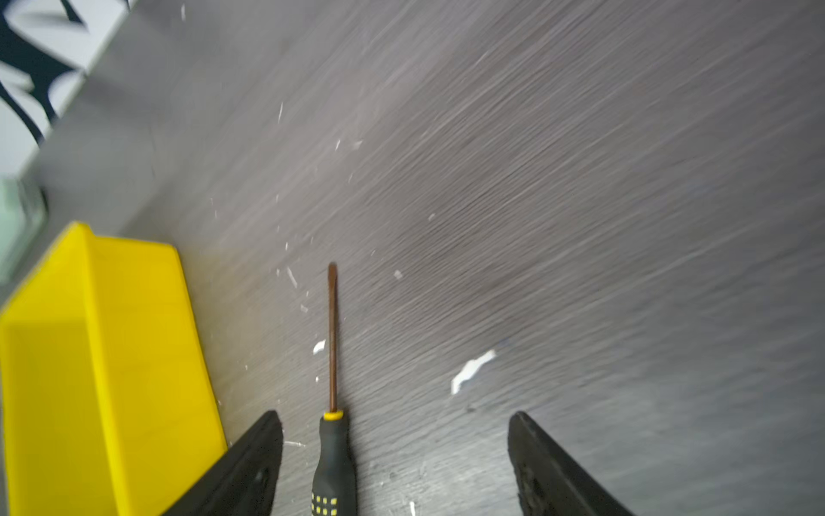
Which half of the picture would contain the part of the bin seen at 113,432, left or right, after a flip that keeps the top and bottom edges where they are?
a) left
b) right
b) right
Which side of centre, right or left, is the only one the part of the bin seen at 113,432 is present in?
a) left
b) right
a) left
